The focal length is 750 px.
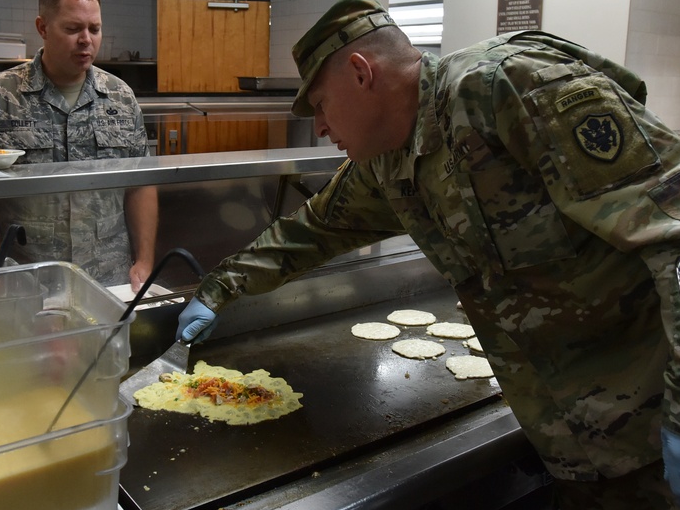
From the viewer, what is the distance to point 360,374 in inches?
72.1

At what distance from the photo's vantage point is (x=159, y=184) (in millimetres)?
1814

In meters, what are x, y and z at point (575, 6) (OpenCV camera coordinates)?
(1.77, -1.88, 5.74)

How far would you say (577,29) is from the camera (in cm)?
575

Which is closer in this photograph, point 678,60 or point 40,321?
point 40,321

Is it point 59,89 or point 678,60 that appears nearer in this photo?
point 59,89

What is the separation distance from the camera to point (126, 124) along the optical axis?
2.83 m

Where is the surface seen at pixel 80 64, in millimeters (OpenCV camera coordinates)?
(-939, -689, 2670)

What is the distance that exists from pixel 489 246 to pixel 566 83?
307 mm

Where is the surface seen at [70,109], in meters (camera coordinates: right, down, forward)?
(-0.98, -0.53, 2.70)

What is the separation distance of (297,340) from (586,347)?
33.9 inches

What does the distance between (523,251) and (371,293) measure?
3.35 feet

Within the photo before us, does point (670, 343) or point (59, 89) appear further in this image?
point (59, 89)

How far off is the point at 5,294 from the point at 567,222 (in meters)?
0.90

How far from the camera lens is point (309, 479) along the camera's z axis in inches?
54.0

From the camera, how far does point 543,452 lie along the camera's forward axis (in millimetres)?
1415

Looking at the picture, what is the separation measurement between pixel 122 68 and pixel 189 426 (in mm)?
7128

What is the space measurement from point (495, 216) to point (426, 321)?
0.89 meters

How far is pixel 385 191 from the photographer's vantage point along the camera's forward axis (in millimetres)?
1567

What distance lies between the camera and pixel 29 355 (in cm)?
78

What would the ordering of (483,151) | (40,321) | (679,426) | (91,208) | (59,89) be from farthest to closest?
(59,89) > (91,208) > (483,151) > (679,426) > (40,321)

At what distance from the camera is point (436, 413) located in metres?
1.64

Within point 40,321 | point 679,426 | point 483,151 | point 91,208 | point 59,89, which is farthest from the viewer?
point 59,89
